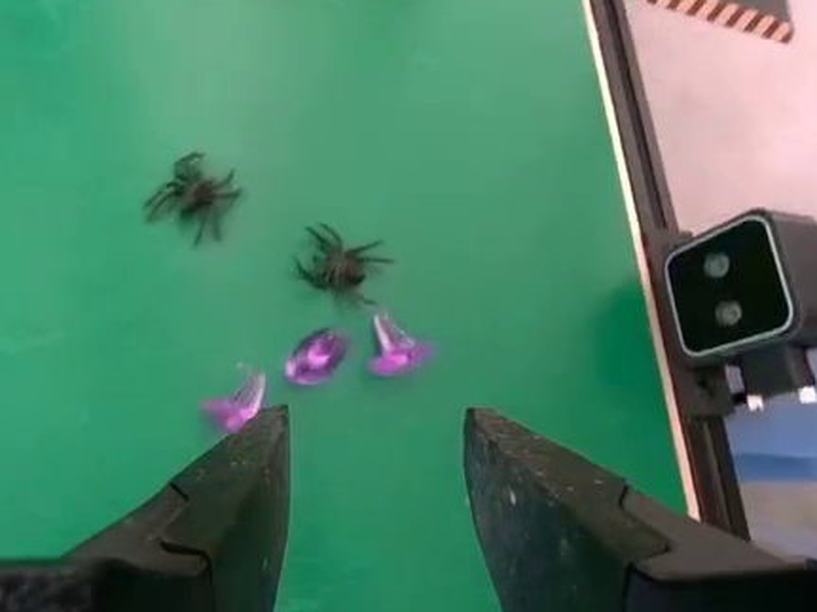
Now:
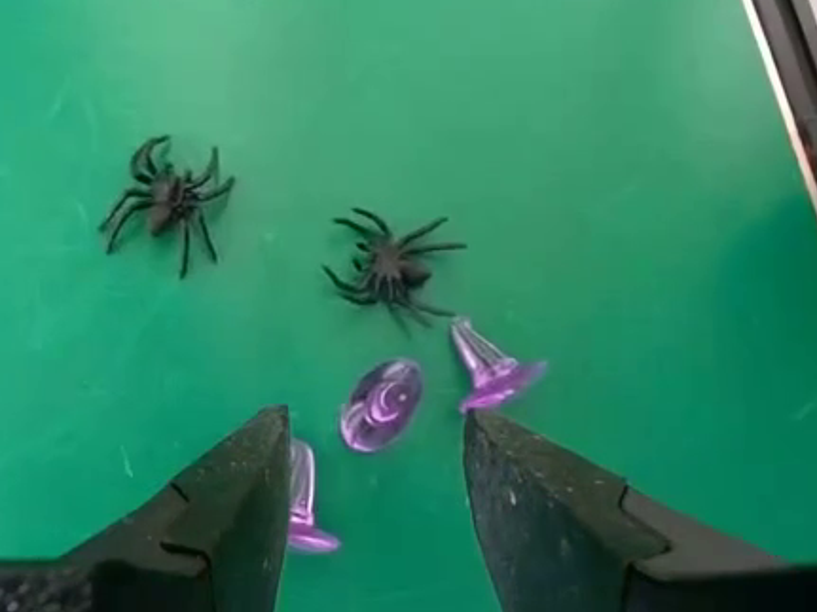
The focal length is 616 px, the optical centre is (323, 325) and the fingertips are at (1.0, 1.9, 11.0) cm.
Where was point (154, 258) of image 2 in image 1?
[179, 229]
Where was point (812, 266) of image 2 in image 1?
[636, 329]
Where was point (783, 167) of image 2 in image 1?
[626, 259]
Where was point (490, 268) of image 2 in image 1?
[408, 281]
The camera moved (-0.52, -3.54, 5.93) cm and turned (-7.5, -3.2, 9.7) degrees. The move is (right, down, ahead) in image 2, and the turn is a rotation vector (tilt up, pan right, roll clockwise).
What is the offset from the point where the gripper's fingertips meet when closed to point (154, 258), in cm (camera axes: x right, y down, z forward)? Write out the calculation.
Same point in image 1: (179, 229)
Lens distortion: small
Corrected for the turn = (179, 229) rotated by (7.5, 3.2, -9.7) degrees = (190, 170)
Parallax in y = 170 - 258 = -88 px
Pixels from centre = 170 - 325 = -155 px
Depth = (focal length * move down - pixels from centre * move ahead) / parallax = (616 * (-3.54) - (-155) * 5.93) / (-88) = (-2180.64 - (-919.15)) / (-88) = -1261.49 / (-88) = 14.3 cm
Right of the camera = (x - centre x) * depth / focal length = (154 - 323) * 14.3 / 616 = -3.9 cm
Down from the camera = (y - centre y) * depth / focal length = (258 - 325) * 14.3 / 616 = -1.6 cm
From the fingertips = (right, down, depth) - fingertips = (-3.9, -1.6, 14.3) - (1.0, 1.9, 11.0) = (-4.9, -3.5, 3.3) cm
Between the fingers? no
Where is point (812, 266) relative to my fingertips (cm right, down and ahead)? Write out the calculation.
Same point in image 1: (636, 329)
Lens distortion: small
Corrected for the turn = (636, 329) rotated by (7.5, 3.2, -9.7) degrees = (674, 189)
Parallax in x = 674 - 812 = -138 px
Pixels from centre = 674 - 323 = 351 px
Depth = (focal length * move right - pixels from centre * move ahead) / parallax = (616 * (-0.52) - 351 * 5.93) / (-138) = (-320.32 - 2081.43) / (-138) = -2401.75 / (-138) = 17.4 cm
Right of the camera: about 14.0 cm
Down from the camera: about -1.7 cm
From the fingertips = (right, down, depth) - fingertips = (14.0, -1.7, 17.4) - (1.0, 1.9, 11.0) = (13.0, -3.6, 6.4) cm
Between the fingers? no
